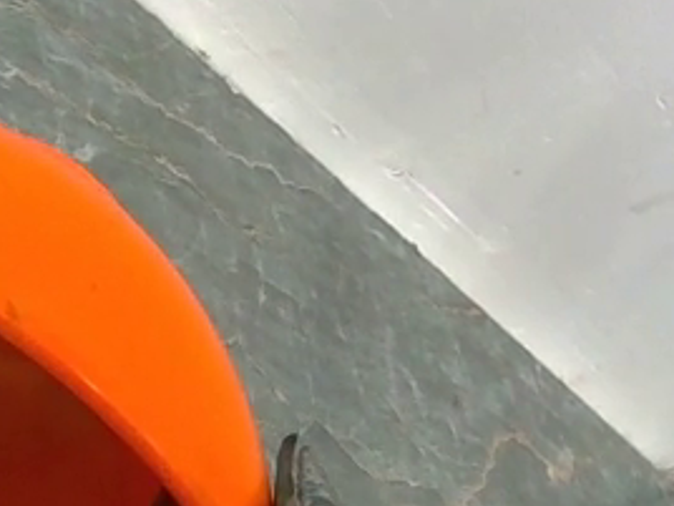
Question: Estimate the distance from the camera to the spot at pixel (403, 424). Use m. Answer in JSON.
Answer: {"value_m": 0.405}

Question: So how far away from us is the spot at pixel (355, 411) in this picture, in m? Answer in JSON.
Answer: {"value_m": 0.382}

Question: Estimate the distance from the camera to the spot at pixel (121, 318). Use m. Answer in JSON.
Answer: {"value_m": 0.106}

